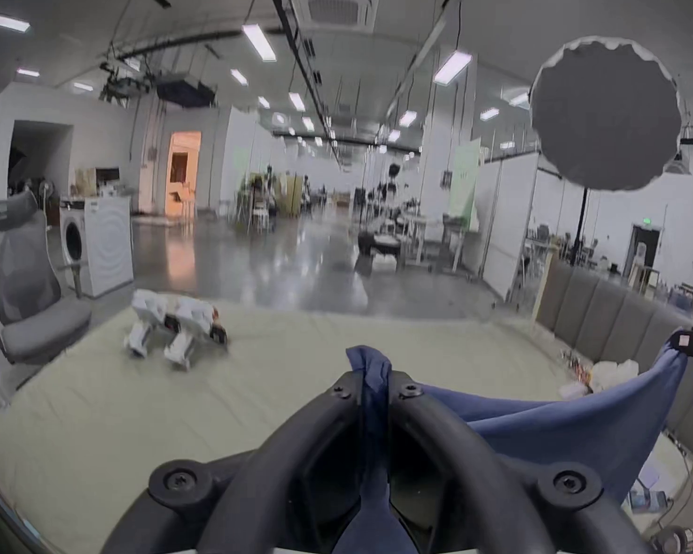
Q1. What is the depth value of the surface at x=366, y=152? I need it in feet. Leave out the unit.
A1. 24.3

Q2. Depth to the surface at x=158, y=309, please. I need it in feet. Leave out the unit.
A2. 2.5

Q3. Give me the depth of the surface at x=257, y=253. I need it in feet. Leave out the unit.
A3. 12.9

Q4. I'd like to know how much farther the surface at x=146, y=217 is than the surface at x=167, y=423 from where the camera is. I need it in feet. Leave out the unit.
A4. 17.3

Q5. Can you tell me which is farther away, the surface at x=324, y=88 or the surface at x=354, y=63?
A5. surface at x=324, y=88

